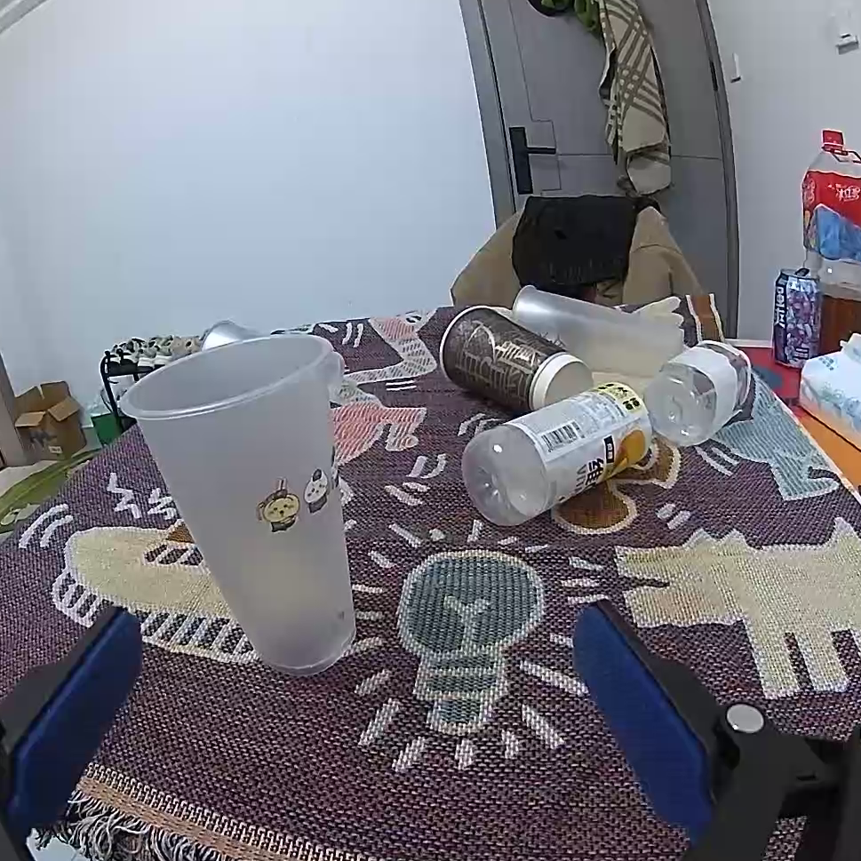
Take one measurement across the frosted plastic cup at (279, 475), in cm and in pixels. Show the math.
True span ≈ 14.3 cm
Opposite edges: (212, 348), (353, 612)
Span in pixels = √((353 - 212)² + (612 - 348)²) = 299 px
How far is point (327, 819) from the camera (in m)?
0.184
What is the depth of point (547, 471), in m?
0.315
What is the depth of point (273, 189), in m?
1.890
